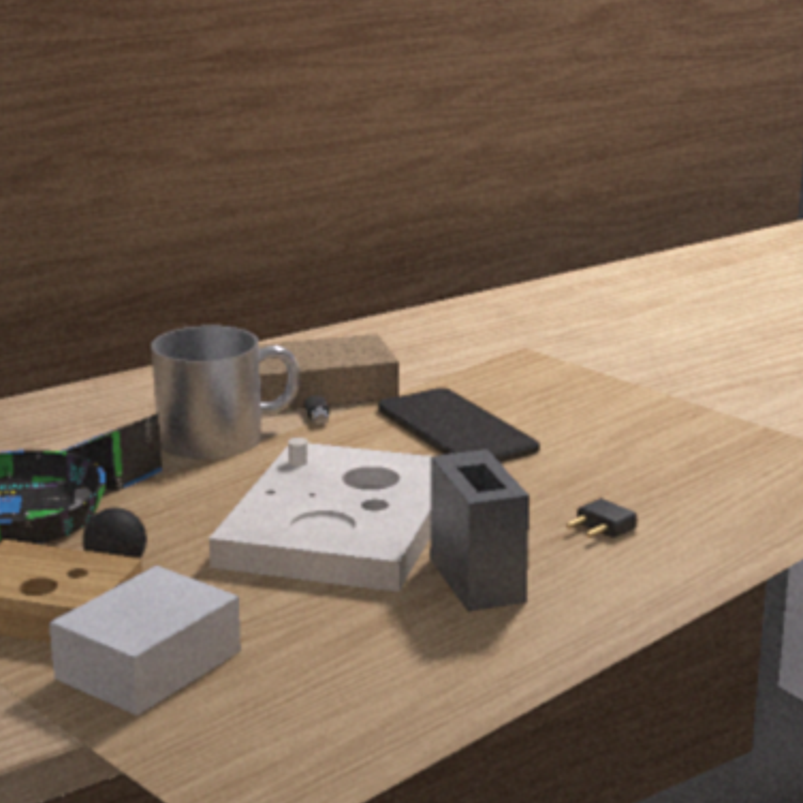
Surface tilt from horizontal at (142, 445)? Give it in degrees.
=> 90
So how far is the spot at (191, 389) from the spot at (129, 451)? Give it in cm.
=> 7
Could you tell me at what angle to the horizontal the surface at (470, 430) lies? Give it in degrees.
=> 0
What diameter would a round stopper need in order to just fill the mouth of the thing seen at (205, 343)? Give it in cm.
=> 8
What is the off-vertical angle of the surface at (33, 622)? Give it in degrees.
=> 0
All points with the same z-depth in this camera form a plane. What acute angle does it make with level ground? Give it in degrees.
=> 68
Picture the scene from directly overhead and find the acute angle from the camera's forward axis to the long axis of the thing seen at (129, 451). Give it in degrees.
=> 54
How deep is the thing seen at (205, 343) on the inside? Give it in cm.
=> 8
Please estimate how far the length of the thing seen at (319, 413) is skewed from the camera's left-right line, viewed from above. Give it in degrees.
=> 80
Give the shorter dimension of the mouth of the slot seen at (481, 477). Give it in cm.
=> 2
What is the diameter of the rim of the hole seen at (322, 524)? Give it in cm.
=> 4
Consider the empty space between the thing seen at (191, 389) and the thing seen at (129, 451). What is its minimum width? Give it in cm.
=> 3
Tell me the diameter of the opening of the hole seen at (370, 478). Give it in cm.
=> 4
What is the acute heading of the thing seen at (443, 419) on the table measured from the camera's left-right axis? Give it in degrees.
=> 59
